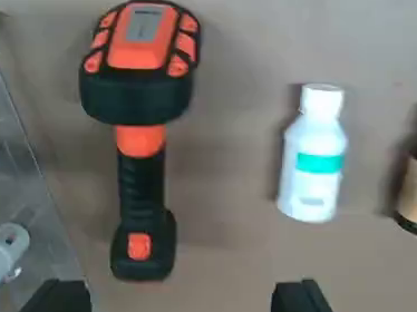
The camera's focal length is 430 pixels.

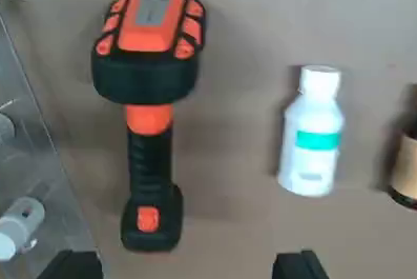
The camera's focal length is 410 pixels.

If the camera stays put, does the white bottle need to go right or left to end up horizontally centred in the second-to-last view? Left
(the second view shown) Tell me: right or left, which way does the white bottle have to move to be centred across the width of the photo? Left
